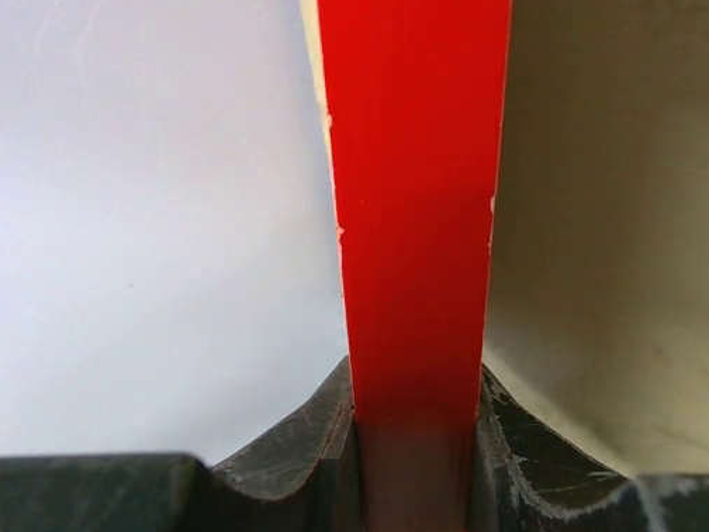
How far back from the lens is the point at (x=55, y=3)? 53.0 centimeters
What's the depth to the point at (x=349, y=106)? 7.5 centimeters
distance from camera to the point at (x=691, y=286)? 22.8 centimeters
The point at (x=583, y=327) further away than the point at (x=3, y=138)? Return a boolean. false
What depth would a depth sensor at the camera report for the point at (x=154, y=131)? 59.1 centimeters
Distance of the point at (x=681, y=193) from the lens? 22.1 centimeters
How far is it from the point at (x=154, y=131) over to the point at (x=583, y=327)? 44.5 centimeters
